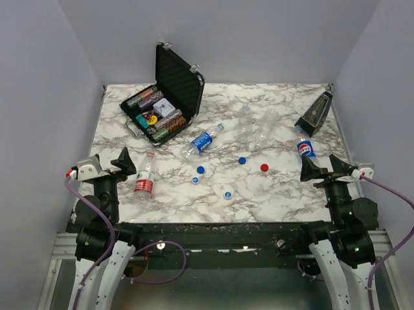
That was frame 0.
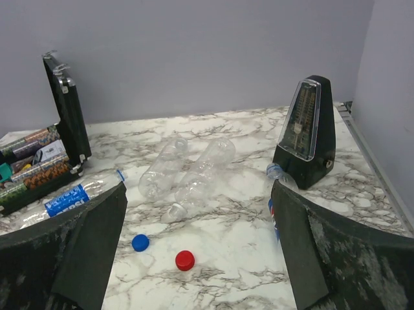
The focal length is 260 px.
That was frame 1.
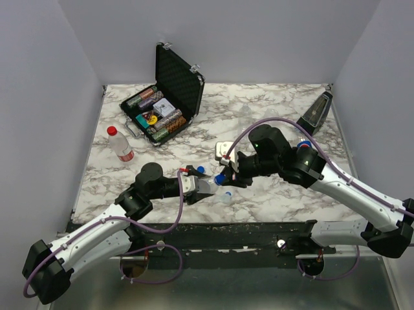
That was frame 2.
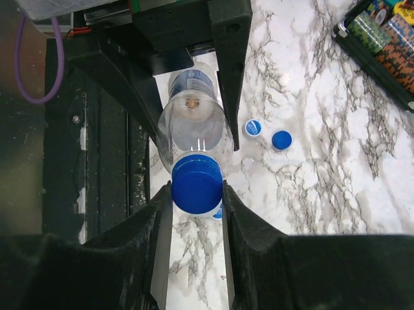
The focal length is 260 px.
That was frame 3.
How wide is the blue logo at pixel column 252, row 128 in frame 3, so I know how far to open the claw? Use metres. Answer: 0.027 meters
